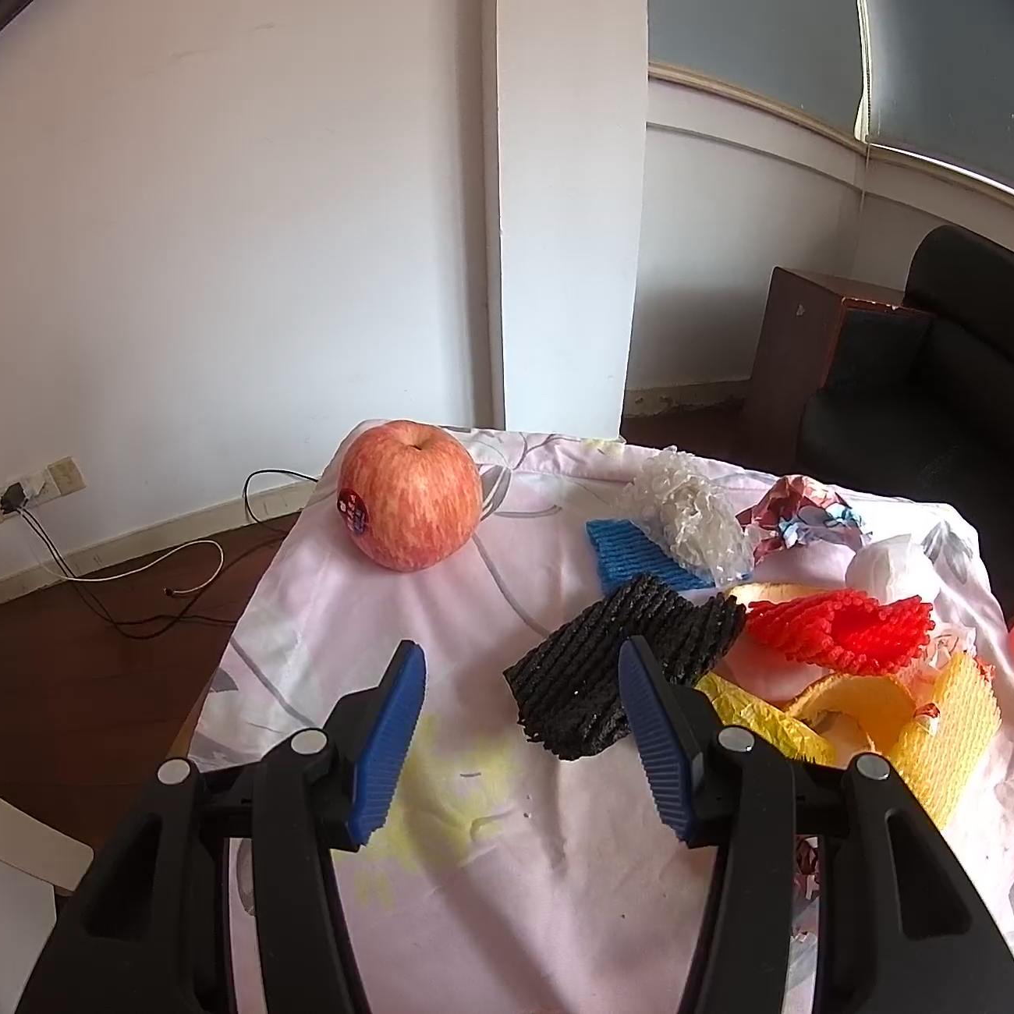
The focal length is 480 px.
the red apple at (410, 493) width, estimated (cm): 7.7
Euclidean distance the floral cloth-covered table at (529, 873) to the red apple at (410, 493) (cm): 18.1
less depth (the red apple at (410, 493) vs the brown cabinet at (801, 351)): red apple
